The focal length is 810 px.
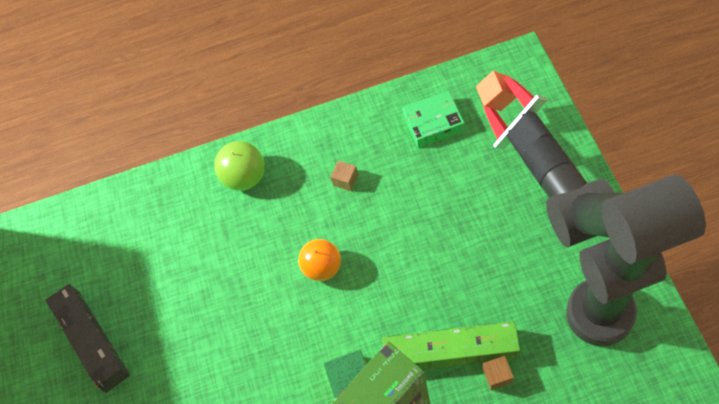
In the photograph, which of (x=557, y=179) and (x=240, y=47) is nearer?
(x=557, y=179)

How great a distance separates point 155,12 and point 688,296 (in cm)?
181.8

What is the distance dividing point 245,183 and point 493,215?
40.2cm

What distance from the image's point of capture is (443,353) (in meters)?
1.159

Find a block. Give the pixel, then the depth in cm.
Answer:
[345, 175], 131.4 cm

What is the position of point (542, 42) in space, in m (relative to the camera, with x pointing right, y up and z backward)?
(0.544, 0.473, -2.401)

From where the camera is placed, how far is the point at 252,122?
2399 mm

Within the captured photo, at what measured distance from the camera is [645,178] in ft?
7.111

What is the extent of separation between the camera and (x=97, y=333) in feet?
4.052

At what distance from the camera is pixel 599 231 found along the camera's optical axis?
99.0cm

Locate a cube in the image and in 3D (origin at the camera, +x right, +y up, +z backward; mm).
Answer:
[498,372], at (196, -241, -1143)

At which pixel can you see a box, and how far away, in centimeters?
(459,345), 116.1 centimeters

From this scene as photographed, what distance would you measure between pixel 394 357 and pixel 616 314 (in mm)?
373

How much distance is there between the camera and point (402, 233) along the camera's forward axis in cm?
129.3

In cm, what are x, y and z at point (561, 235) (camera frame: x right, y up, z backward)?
(28.2, -4.7, -113.3)

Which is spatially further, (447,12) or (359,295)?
(447,12)

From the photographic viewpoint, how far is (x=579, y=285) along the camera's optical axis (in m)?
1.186

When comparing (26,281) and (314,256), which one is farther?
(26,281)

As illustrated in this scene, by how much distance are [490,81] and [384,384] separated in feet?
1.883

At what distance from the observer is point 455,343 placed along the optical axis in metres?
1.163
